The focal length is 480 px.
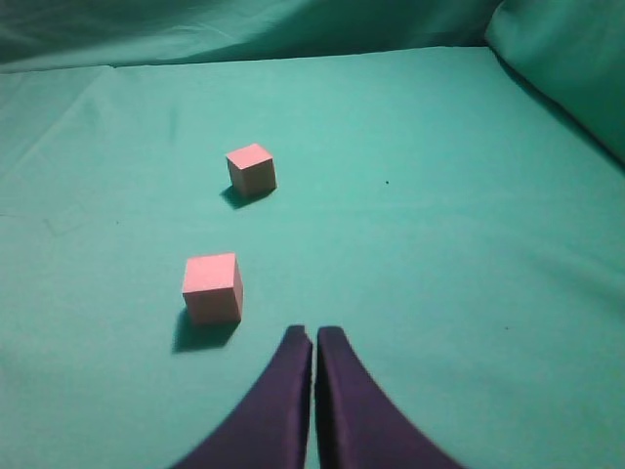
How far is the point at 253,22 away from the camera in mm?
673

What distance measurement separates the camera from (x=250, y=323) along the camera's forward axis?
0.30m

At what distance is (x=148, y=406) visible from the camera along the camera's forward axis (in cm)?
25.7

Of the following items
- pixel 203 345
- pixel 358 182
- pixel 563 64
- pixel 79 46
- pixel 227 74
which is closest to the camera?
pixel 203 345

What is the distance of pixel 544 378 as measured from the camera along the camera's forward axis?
0.831ft

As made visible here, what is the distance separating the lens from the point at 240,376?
26.8 centimetres

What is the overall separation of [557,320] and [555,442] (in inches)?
3.02

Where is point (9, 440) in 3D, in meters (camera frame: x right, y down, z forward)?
(-0.157, 0.115, 0.247)

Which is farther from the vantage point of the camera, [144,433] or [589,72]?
[589,72]

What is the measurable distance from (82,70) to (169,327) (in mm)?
541

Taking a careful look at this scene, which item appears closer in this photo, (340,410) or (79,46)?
(340,410)

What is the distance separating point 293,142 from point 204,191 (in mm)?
109

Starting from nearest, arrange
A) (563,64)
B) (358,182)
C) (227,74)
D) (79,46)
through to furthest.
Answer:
(358,182)
(563,64)
(227,74)
(79,46)

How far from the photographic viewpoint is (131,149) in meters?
0.49

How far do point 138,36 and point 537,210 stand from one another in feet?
2.01

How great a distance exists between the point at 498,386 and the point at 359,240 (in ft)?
0.45

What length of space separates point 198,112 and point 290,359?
0.50m

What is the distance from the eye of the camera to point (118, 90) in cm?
62.2

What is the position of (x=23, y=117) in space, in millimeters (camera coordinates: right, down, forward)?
(-348, -119, 578)

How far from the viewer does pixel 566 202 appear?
14.50 inches

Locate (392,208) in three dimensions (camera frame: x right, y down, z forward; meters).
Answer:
(0.061, -0.007, 0.380)

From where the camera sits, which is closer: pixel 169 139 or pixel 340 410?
pixel 340 410

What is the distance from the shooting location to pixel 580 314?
0.934 feet
